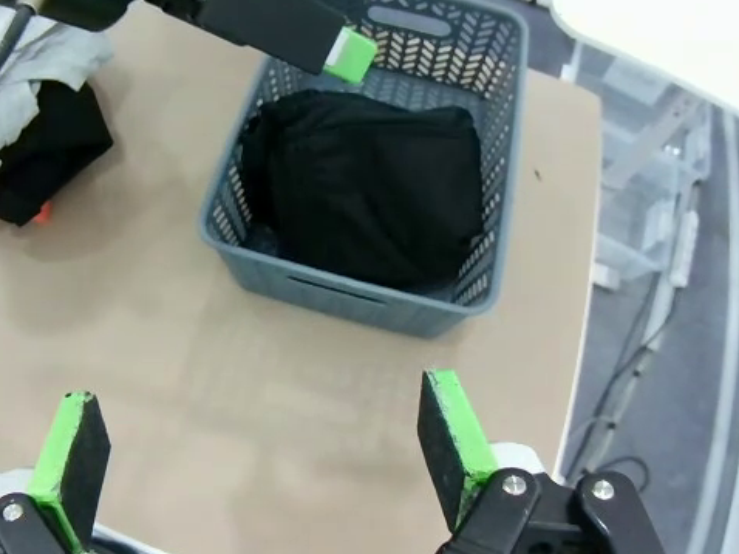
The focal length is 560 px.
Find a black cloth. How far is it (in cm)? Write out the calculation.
Pixel: (365, 184)
Endpoints: (243, 174), (481, 204)
Apparent size = sqrt((481 - 243)^2 + (204 - 174)^2) = 240 px
True size: about 19.4 cm
Depth = focal length * true size / apparent size = 560 * 19.4 / 240 = 45.3 cm
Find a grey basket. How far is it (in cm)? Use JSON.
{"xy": [450, 48], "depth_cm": 53.4}
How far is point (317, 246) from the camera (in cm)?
44.2
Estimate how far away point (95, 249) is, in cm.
53.7
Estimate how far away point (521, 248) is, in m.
0.52
